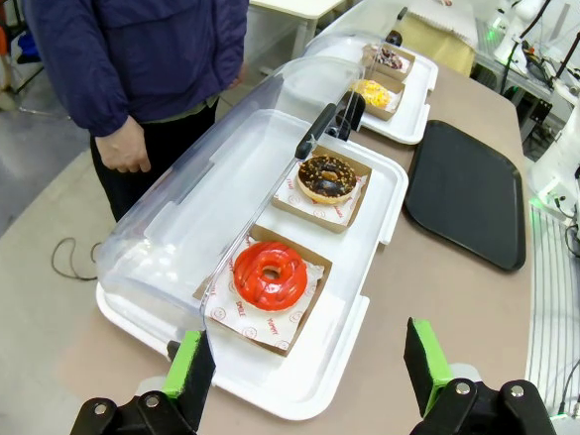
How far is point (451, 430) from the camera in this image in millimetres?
73

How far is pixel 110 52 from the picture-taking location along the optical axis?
499mm

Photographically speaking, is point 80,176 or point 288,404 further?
point 80,176

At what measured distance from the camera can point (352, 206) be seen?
555 mm

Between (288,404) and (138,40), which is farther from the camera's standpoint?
(138,40)

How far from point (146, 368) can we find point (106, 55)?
0.452 metres

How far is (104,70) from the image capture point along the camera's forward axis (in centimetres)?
46.3

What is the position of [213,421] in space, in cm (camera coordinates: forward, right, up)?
(34.6, -8.3, -22.5)

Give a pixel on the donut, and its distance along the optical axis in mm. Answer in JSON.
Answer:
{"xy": [270, 273], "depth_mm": 439}

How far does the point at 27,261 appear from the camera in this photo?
1271mm

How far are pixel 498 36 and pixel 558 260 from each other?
173.0 centimetres

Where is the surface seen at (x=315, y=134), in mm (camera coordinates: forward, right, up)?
(351, 26, 83)

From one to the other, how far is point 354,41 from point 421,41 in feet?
3.599

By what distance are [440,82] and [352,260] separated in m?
0.698

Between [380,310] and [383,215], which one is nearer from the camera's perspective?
[380,310]

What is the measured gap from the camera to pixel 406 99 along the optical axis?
0.798 m

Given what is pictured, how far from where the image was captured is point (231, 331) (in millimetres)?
409

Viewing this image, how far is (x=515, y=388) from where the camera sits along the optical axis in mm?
85
